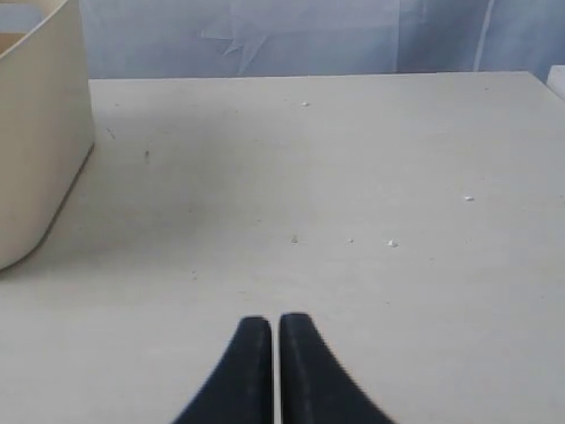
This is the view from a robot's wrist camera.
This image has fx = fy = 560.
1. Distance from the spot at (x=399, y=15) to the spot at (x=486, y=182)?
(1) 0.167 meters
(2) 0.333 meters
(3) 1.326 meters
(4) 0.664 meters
(2)
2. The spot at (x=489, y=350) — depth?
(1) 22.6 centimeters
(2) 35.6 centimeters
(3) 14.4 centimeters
(2)
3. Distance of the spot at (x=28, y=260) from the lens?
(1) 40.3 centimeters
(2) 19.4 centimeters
(1)
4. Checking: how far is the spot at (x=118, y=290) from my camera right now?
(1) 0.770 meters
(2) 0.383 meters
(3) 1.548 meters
(2)
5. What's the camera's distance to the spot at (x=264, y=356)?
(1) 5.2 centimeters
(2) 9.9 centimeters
(2)
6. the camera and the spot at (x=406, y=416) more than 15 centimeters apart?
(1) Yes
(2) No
(1)
